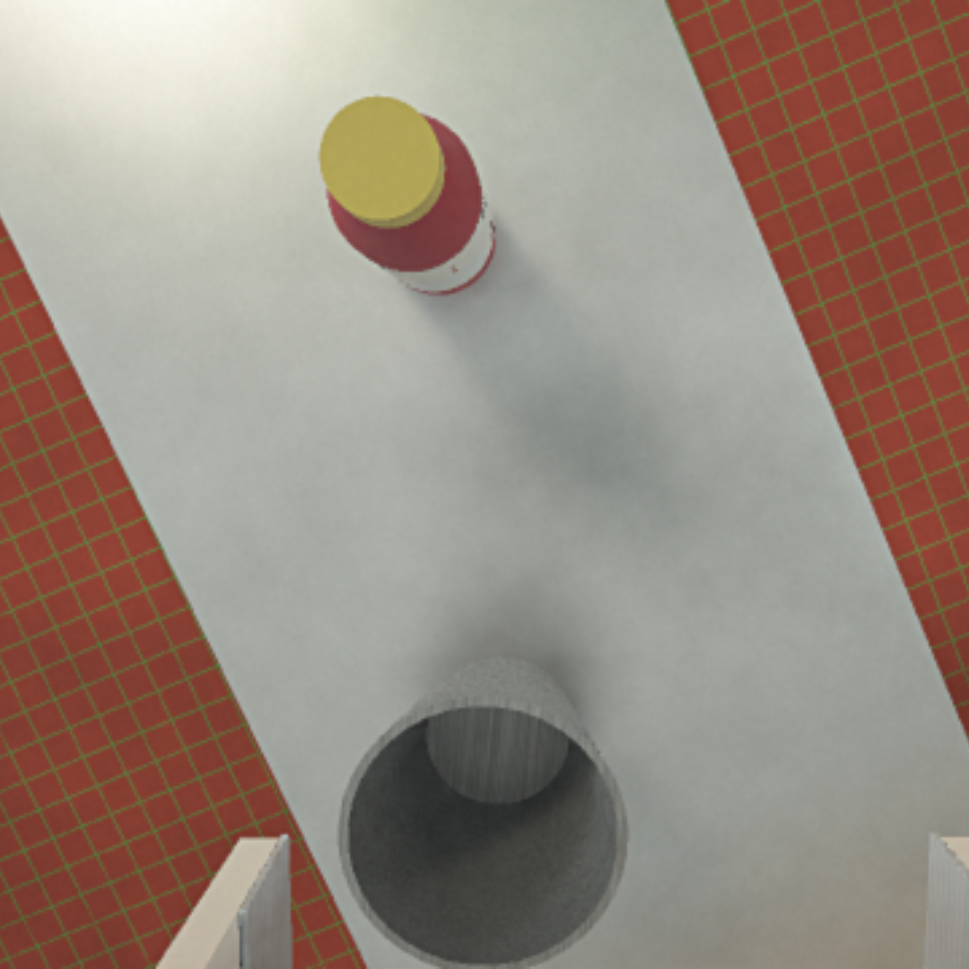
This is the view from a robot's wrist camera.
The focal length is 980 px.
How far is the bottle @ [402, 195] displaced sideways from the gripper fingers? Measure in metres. 0.045m left
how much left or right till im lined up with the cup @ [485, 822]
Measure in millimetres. 33mm left
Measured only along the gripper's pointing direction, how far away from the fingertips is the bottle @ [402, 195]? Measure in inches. 4.3in
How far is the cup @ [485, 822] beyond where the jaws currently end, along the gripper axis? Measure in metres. 0.220m
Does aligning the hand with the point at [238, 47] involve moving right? no
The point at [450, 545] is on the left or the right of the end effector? left
